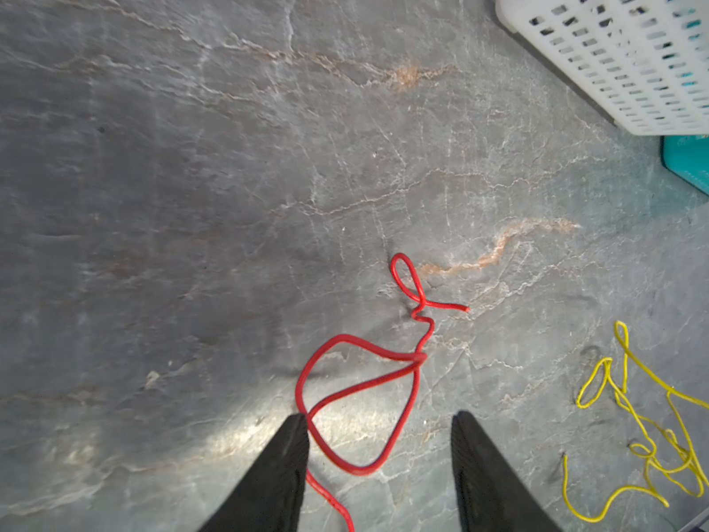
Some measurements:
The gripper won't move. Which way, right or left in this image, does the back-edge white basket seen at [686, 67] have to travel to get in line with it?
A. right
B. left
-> B. left
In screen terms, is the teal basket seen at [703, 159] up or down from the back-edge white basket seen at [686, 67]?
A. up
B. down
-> B. down
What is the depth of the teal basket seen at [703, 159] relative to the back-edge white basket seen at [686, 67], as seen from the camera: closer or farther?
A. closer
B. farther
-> B. farther
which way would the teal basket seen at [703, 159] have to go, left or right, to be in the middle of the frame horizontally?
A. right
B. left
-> B. left
